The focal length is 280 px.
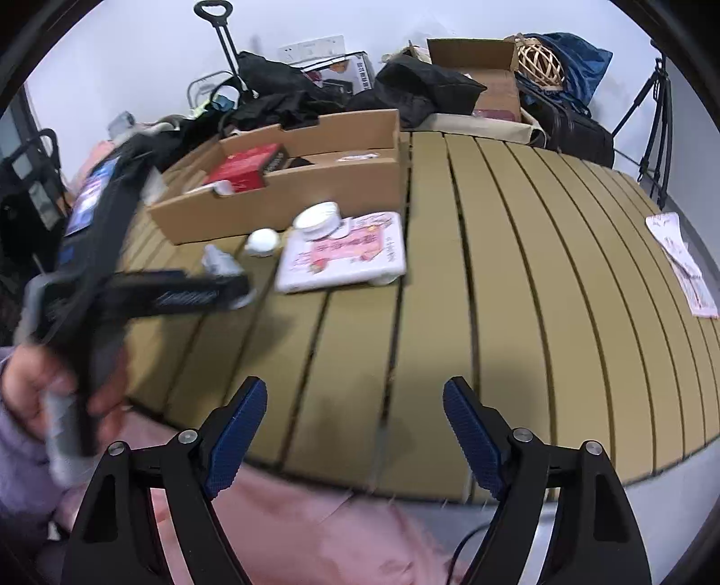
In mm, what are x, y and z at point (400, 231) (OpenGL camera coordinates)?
(38, 62, -223)

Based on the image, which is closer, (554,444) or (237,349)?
(554,444)

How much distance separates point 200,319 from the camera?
0.234 meters

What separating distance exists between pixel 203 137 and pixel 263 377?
2.765 feet

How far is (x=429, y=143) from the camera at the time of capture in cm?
39.2

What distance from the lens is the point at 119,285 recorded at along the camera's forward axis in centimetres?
9.6

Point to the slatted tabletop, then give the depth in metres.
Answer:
[518,270], 0.215 metres

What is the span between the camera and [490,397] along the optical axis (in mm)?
159

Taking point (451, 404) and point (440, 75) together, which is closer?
point (451, 404)

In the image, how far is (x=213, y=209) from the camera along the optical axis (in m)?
0.266

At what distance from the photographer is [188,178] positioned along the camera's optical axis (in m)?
0.331

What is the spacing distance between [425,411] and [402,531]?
0.079m

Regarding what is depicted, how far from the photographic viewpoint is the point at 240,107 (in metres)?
0.572

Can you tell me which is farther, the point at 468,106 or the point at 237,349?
the point at 468,106

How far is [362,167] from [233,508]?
280 millimetres

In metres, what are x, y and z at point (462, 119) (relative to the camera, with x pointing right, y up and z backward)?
(0.210, 0.361, -0.421)

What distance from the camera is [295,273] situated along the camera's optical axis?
222 millimetres

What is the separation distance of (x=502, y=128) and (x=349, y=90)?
57.0cm
